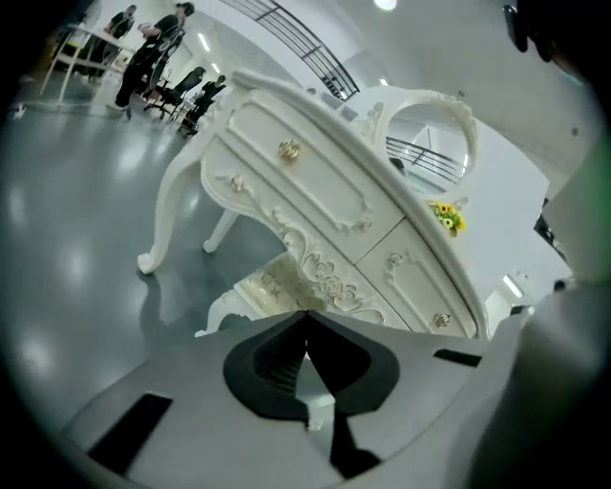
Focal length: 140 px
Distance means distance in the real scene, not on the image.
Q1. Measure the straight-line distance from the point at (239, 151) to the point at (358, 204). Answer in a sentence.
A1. The distance separating the point at (239, 151) and the point at (358, 204) is roughly 0.224 m.

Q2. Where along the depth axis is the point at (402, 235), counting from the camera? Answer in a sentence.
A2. By my estimate, the point at (402, 235) is 0.214 m from the camera.

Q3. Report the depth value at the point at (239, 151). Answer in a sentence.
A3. Relative to the camera, the point at (239, 151) sits at a depth of 0.217 m.

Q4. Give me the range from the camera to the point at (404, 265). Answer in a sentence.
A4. The camera's distance to the point at (404, 265) comes out to 0.220 m.

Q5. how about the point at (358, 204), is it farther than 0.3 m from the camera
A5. No.

